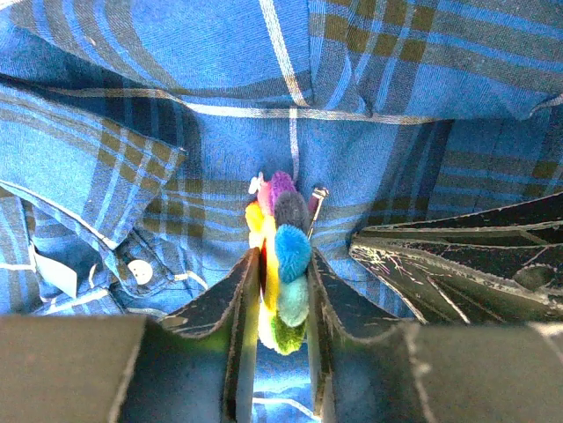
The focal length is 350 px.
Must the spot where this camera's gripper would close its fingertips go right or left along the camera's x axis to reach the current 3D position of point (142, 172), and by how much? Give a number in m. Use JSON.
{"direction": "left", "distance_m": 0.055}

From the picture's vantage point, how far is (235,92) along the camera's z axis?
11.4 centimetres

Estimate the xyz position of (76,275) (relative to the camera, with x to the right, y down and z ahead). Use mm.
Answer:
(-104, 31, 169)

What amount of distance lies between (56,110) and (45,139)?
0.02 meters

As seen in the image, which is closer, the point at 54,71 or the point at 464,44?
the point at 464,44

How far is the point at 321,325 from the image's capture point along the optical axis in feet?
0.27

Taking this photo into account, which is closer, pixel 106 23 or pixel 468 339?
pixel 468 339

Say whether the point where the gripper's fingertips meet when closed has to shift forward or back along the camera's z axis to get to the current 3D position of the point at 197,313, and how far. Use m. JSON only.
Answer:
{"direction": "back", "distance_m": 0.069}

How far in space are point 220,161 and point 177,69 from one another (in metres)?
0.05

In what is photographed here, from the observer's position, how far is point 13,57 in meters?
0.12

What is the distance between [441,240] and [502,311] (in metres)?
0.03

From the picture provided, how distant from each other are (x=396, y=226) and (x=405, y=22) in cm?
7.8

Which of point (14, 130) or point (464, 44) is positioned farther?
point (14, 130)

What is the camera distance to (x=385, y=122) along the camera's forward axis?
134 mm

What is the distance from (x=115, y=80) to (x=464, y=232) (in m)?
0.15

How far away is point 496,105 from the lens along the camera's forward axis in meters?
0.11

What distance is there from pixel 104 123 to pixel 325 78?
0.08 meters

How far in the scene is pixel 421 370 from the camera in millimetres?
32

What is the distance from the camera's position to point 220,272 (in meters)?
0.17

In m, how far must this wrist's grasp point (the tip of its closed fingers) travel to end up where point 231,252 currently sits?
0.03

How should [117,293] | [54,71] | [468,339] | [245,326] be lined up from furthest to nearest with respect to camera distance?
[117,293] > [54,71] > [245,326] > [468,339]

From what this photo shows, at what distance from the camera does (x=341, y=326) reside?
0.218ft

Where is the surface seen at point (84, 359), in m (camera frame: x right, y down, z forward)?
(-0.019, 0.014, 0.032)

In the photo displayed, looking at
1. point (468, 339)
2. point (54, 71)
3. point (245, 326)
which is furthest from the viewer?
point (54, 71)

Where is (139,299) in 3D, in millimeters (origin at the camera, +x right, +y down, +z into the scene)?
(-76, 45, 178)

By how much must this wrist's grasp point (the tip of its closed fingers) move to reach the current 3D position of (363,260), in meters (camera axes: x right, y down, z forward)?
(0.036, 0.003, 0.004)

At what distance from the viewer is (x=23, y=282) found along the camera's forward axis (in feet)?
0.61
